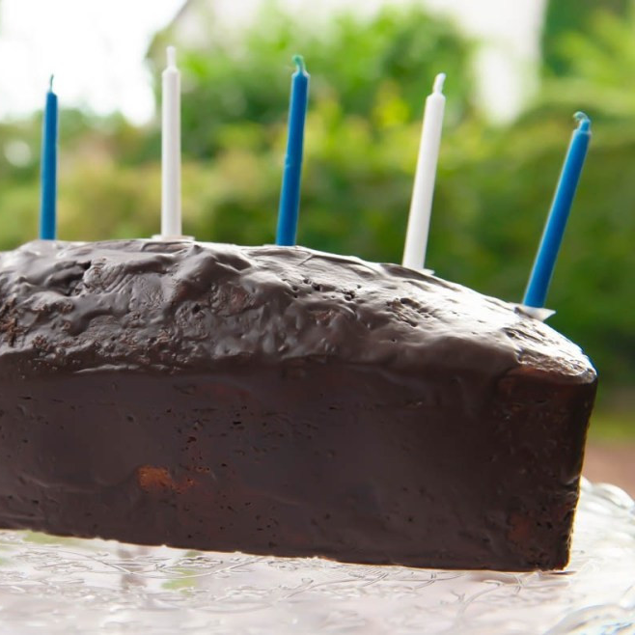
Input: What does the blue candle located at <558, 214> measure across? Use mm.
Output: It's about 5 millimeters across.
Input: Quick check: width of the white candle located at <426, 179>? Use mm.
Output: 5 millimeters
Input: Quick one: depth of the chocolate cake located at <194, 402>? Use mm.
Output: About 322 millimeters.
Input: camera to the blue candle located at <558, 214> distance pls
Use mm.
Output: Approximately 349 millimeters.
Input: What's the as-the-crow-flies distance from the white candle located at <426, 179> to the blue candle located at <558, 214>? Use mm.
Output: About 40 millimeters, straight-line.
